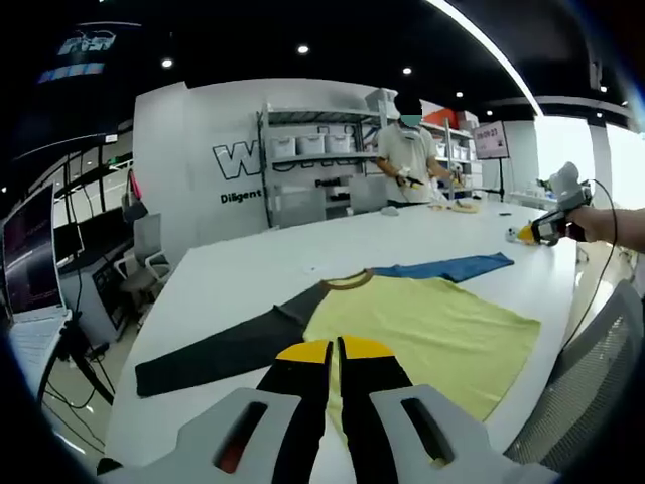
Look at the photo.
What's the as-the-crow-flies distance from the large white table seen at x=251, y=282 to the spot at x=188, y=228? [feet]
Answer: ~7.4 ft
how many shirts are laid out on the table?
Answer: just one
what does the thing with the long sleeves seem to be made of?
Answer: fabric
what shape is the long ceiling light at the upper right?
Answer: a long thin strip
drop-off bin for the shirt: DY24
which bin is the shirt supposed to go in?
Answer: the shirt should go in bin DY24.
